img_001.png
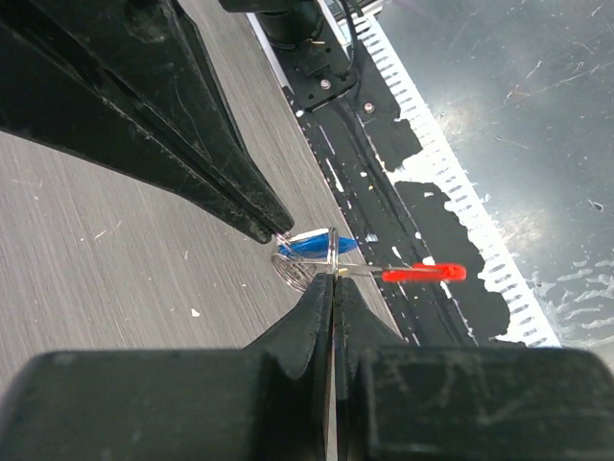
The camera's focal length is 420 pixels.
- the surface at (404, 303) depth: 0.404 m
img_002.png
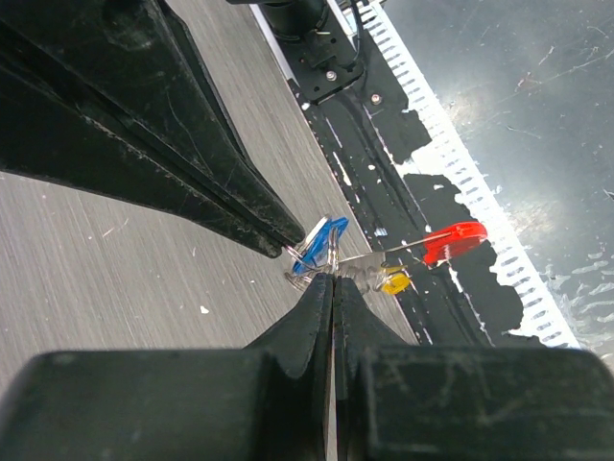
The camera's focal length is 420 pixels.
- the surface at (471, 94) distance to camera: 0.405 m
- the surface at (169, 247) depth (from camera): 0.475 m
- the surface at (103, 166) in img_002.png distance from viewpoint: 0.084 m
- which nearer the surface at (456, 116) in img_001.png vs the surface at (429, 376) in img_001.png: the surface at (429, 376) in img_001.png
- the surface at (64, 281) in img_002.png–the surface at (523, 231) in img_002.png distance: 0.509 m
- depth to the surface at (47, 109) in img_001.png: 0.083 m
